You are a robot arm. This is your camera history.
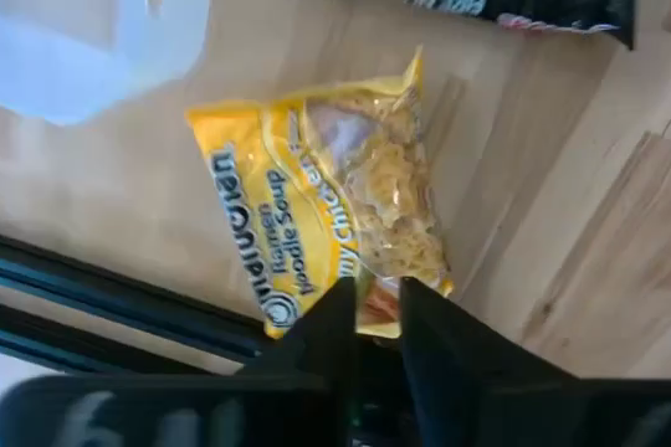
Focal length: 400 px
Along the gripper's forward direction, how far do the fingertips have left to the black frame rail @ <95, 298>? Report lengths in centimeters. 10.7 centimeters
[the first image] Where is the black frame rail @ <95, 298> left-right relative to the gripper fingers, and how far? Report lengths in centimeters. 15.6 centimeters to the left
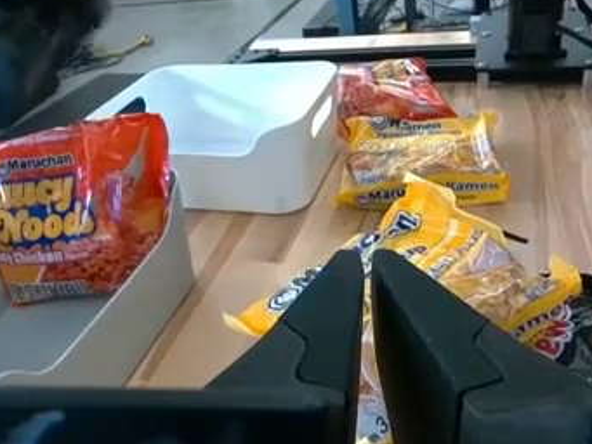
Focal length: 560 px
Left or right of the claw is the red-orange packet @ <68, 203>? Left
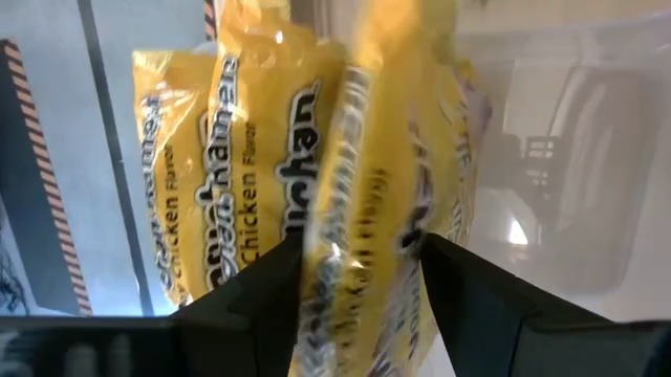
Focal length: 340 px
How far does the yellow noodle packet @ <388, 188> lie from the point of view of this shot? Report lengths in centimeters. 8.4 centimeters
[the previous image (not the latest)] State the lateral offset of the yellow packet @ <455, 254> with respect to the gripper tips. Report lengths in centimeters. 5.5 centimeters to the right
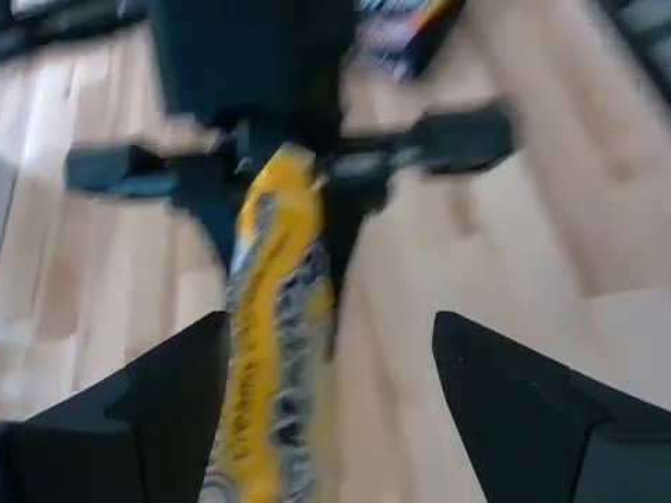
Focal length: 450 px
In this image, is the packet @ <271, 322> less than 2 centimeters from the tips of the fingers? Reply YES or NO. NO
